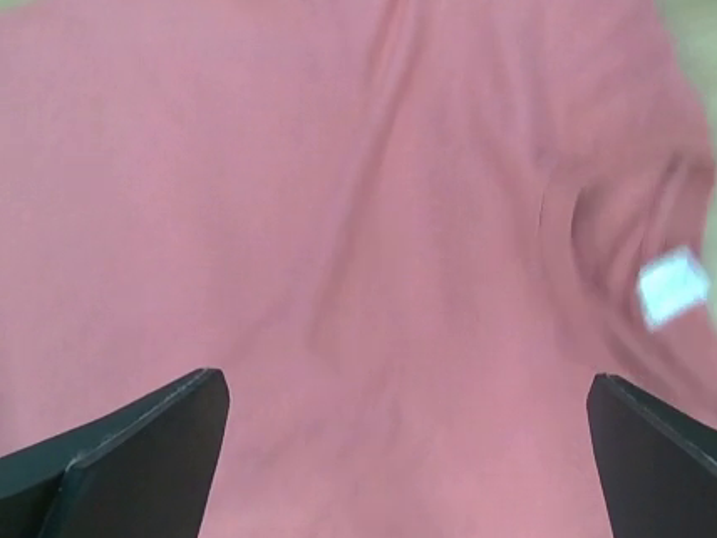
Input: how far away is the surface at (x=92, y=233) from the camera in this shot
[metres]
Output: It's roughly 0.437 m from the lens.
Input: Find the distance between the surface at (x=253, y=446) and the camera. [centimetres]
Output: Somewhere near 39.5 cm.
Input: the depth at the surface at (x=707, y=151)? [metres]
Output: Depth: 0.327 m.
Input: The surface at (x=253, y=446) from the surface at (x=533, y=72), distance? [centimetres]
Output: 26.8 cm or so.
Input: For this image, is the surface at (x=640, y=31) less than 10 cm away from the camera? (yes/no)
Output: no
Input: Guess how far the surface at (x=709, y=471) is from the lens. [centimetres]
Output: That's 8.5 cm.
